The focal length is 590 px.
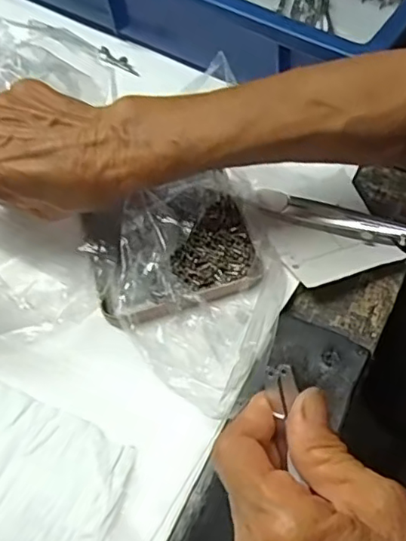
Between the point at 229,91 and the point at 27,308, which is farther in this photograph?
the point at 27,308

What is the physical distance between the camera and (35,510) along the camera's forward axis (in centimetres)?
29.0

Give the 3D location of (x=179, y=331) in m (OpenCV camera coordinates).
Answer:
(-0.012, 0.033, 0.332)

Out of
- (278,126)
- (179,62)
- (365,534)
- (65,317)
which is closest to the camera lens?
(365,534)

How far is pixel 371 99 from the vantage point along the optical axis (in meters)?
0.28

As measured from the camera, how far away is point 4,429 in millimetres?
317

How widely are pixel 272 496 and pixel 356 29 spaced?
16.06 inches

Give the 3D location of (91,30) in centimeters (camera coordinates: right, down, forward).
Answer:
(-8.9, -19.9, 50.2)

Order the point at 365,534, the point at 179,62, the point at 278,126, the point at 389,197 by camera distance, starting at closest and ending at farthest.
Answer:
the point at 365,534 → the point at 278,126 → the point at 389,197 → the point at 179,62

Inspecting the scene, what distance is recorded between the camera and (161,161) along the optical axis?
1.014 feet

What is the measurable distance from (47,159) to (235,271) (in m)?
0.12

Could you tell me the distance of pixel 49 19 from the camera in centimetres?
51.9

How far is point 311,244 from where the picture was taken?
1.191 feet

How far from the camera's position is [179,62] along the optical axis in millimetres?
473

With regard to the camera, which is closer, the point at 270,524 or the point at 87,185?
the point at 270,524

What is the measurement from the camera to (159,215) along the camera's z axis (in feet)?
1.12

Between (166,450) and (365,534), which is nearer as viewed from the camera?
(365,534)

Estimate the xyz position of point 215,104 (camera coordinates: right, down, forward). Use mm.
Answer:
(7, -87, 308)

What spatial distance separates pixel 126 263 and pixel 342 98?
152mm

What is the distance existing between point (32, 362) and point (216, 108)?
6.61 inches

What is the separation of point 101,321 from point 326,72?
0.18 m

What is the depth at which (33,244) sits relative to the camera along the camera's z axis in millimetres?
387

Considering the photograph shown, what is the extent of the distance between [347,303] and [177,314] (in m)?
0.10
